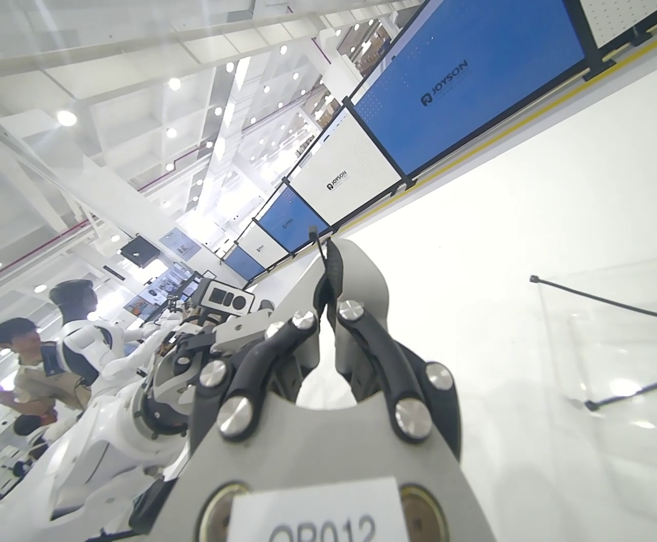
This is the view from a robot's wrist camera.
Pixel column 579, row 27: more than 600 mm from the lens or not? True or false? true
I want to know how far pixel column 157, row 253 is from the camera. Roughly 524.9 cm.
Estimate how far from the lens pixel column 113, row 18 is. Pixel column 113, row 18 sits about 442.3 cm away.
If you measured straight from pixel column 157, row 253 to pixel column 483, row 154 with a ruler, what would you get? Around 627.5 cm, point to point.
